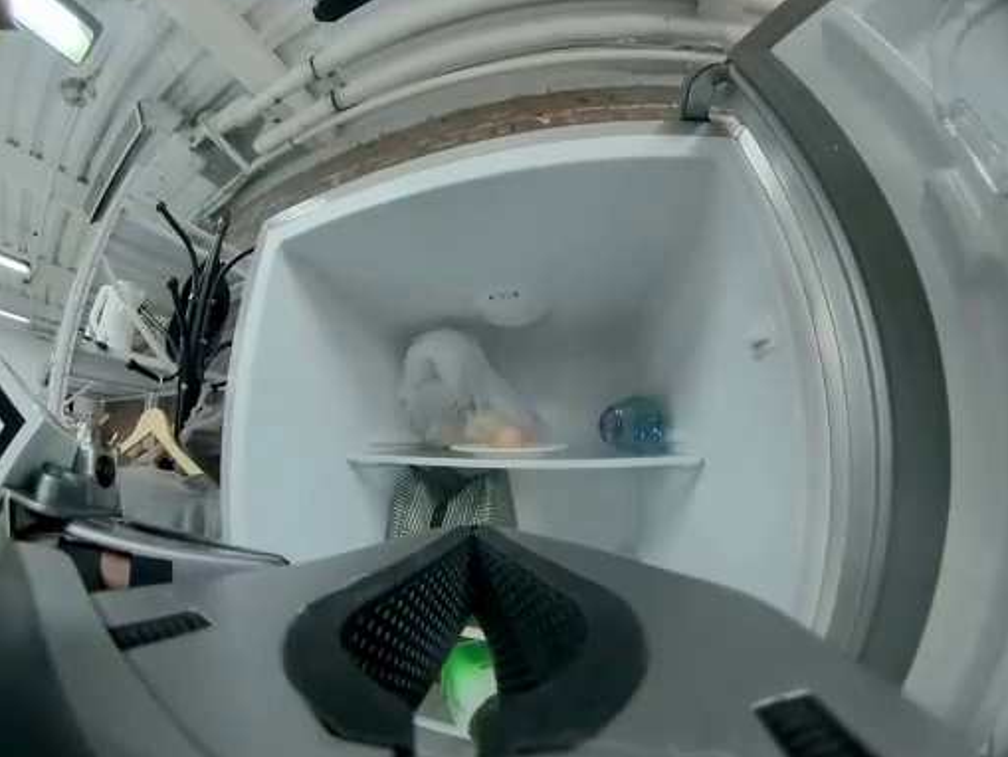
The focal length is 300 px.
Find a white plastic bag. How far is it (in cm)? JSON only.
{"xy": [454, 393], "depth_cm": 46.0}
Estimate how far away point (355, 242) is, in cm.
27.5
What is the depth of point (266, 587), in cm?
5.2
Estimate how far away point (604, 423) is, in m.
0.422
